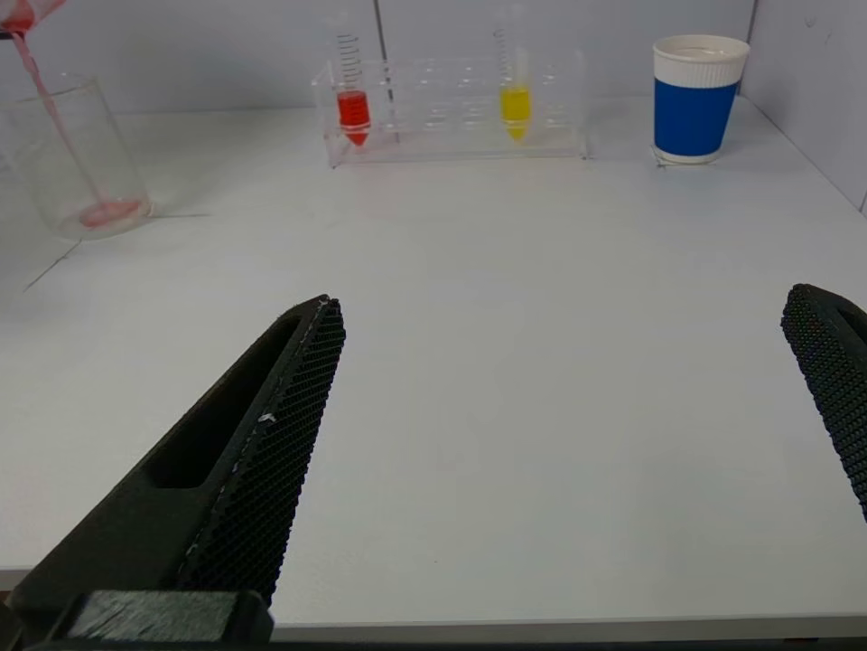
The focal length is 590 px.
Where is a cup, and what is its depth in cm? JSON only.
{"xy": [700, 60], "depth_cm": 45.5}
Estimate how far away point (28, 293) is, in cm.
39.0
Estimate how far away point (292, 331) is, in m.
0.111
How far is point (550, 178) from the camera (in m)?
0.502
